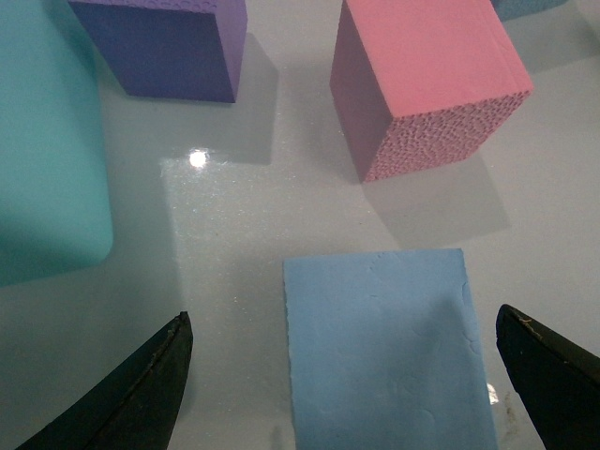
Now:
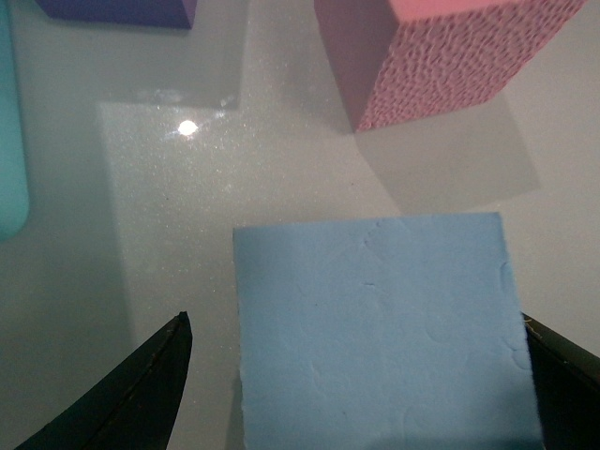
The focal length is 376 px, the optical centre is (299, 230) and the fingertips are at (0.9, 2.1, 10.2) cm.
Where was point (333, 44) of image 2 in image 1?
[345, 116]
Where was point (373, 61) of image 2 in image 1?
[375, 138]
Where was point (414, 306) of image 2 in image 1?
[403, 311]
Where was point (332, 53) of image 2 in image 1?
[344, 122]
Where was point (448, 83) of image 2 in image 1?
[432, 149]
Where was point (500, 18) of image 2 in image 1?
[464, 111]
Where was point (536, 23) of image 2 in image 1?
[492, 112]
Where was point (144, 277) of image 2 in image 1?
[199, 296]
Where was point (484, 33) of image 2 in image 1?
[454, 120]
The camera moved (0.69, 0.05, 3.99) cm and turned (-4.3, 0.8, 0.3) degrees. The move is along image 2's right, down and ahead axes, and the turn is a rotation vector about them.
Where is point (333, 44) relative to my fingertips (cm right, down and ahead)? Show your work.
In image 1: (345, 116)
Lens distortion: small
Corrected for the turn = (345, 116) rotated by (4.3, -0.8, -0.3) degrees = (340, 84)
Disparity in y = 84 - 44 = 40 px
Pixels from centre = 84 - 230 = -146 px
Depth = (focal length · move down - pixels from centre · move ahead) / disparity = (376 · 0.05 - (-146) · 3.99) / 40 = (18.8 - (-582.54)) / 40 = 601.34 / 40 = 15.0 cm
Right of the camera = (x - centre x) · depth / focal length = (333 - 299) · 15.0 / 376 = 1.4 cm
Down from the camera = (y - centre y) · depth / focal length = (44 - 230) · 15.0 / 376 = -7.4 cm
Offset = (right, down, depth) - fingertips = (1.4, -7.4, 15.0) - (0.9, 2.1, 10.2) = (0.5, -9.5, 4.8) cm
Between the fingers? no
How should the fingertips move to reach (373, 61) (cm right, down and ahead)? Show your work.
In image 1: (375, 138)
Lens distortion: small
Corrected for the turn = (375, 138) rotated by (4.3, -0.8, -0.3) degrees = (371, 107)
Disparity in y = 107 - 61 = 46 px
Pixels from centre = 107 - 230 = -123 px
Depth = (focal length · move down - pixels from centre · move ahead) / disparity = (376 · 0.05 - (-123) · 3.99) / 46 = (18.8 - (-490.77)) / 46 = 509.57 / 46 = 11.1 cm
Right of the camera = (x - centre x) · depth / focal length = (373 - 299) · 11.1 / 376 = 2.2 cm
Down from the camera = (y - centre y) · depth / focal length = (61 - 230) · 11.1 / 376 = -5.0 cm
Offset = (right, down, depth) - fingertips = (2.2, -5.0, 11.1) - (0.9, 2.1, 10.2) = (1.3, -7.1, 0.9) cm
Between the fingers? no
